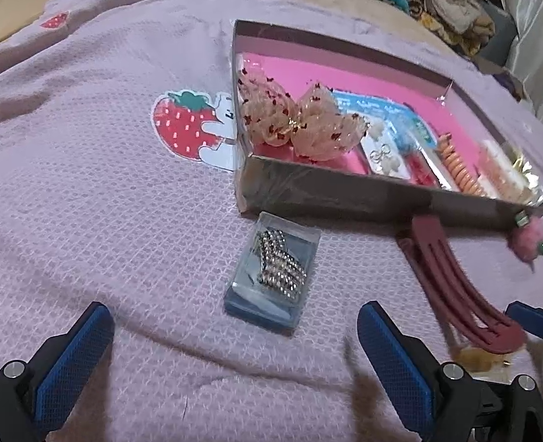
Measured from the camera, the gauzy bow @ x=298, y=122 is 18.6 cm away.
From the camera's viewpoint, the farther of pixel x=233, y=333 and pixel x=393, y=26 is pixel x=393, y=26.
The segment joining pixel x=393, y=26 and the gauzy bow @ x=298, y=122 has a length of 70.4 cm.
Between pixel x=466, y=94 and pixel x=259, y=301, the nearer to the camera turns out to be pixel x=259, y=301.
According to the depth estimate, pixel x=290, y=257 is 13.5 cm from the camera.
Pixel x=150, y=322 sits 11.5 cm from the camera.
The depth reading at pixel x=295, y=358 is 12.2 cm.
